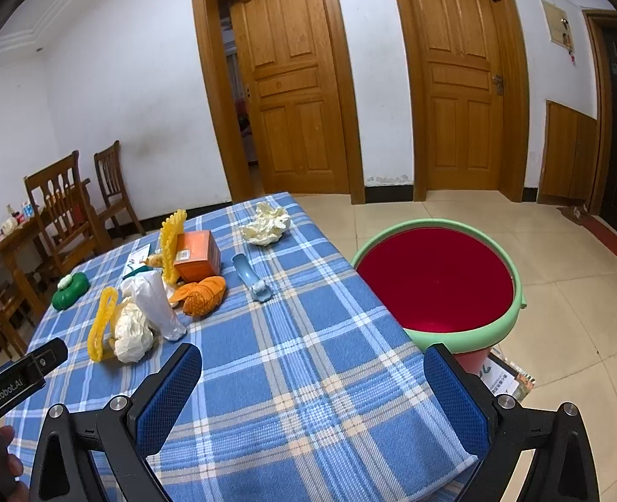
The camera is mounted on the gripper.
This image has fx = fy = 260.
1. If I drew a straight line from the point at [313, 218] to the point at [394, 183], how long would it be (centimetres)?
62.9 cm
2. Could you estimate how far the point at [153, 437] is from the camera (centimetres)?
5.8 cm
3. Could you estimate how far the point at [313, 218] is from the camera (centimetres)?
177.4 cm
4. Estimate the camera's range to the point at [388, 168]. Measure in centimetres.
170.4 cm
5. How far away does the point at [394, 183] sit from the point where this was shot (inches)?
69.2 in
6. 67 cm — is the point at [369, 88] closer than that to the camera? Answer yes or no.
No
